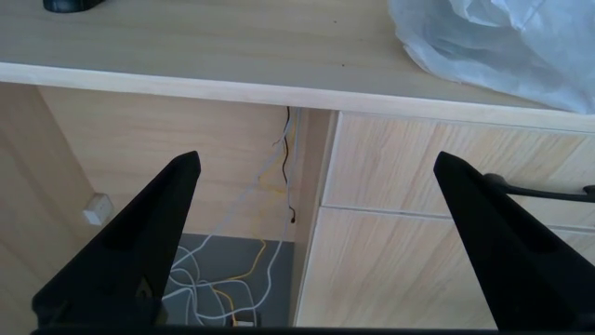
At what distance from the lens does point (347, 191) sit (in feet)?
1.093

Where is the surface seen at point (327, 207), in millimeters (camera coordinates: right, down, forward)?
(38, 41, 354)

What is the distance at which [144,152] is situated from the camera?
90.8cm

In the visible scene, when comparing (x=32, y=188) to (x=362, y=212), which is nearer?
(x=362, y=212)

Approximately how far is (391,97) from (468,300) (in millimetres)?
402

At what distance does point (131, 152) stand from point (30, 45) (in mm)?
680

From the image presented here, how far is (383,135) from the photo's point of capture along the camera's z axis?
0.281 meters

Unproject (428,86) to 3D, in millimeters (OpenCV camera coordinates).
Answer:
(119, -78, 269)

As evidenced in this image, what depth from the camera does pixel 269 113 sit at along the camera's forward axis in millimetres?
794

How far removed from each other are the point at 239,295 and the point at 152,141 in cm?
57.1

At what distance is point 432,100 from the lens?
25.5 centimetres

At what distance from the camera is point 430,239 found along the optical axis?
381mm

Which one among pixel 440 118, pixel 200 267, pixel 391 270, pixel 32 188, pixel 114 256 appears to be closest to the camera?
pixel 114 256

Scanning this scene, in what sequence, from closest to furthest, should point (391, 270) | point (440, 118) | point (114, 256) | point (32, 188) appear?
1. point (114, 256)
2. point (440, 118)
3. point (391, 270)
4. point (32, 188)

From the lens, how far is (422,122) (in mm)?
269

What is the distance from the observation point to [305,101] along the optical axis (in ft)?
0.852

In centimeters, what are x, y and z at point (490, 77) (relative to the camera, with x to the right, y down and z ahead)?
(17.1, -8.3, 26.0)

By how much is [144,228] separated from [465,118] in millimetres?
269

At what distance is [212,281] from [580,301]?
1.096m

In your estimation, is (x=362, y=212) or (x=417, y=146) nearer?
(x=417, y=146)

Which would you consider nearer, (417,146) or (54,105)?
(417,146)

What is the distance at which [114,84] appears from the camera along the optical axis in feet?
0.843

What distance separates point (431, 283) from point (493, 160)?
0.239 meters
